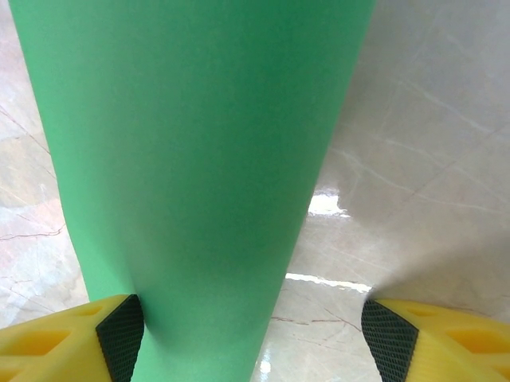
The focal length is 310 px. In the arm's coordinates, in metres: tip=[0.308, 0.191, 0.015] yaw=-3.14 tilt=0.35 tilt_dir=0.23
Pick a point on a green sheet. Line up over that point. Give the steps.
Green sheet: at (188, 111)
Where the gripper would land: (260, 299)
Gap right in the image ≈ -0.015 m
Gap up in the image ≈ 0.058 m
Image right, in the arm's axes = (cos(yaw), sin(yaw)) = (cos(-3.14), sin(-3.14)) = (-1.000, -0.002)
Image up, in the arm's axes = (-sin(yaw), cos(yaw)) = (0.002, -1.000)
Move = gap right × image right + gap up × image up = -0.015 × (-1.000, -0.002) + 0.058 × (0.002, -1.000) = (0.015, -0.058) m
Target = tip + move = (0.308, 0.191) + (0.015, -0.058) = (0.323, 0.133) m
Distance to move = √(0.015² + (-0.058)²) = 0.060 m
Lined up before the move (within 0.02 m)? 0.060 ≥ 0.02, so no
